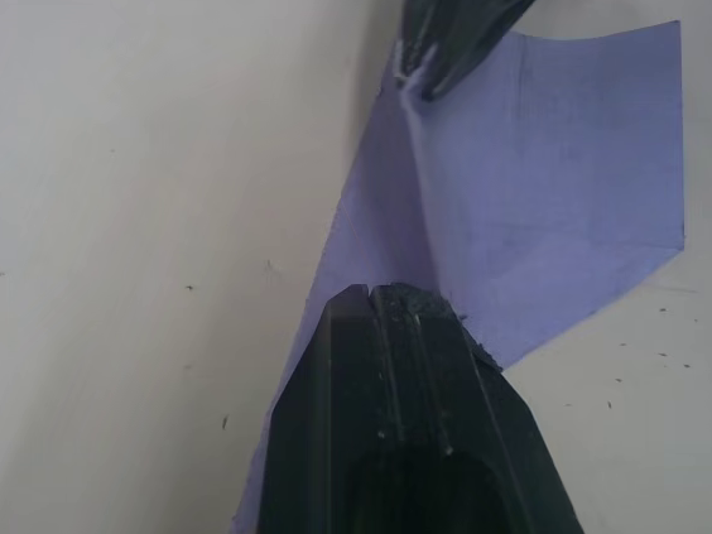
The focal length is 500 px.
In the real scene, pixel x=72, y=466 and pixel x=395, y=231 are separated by 3in, point to point.
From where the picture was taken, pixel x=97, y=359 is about 4in away.
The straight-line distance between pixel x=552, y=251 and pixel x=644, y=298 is 1in.
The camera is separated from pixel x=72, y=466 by 3in.
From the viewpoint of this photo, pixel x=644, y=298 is 4in away.
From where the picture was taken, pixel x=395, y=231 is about 4in away.
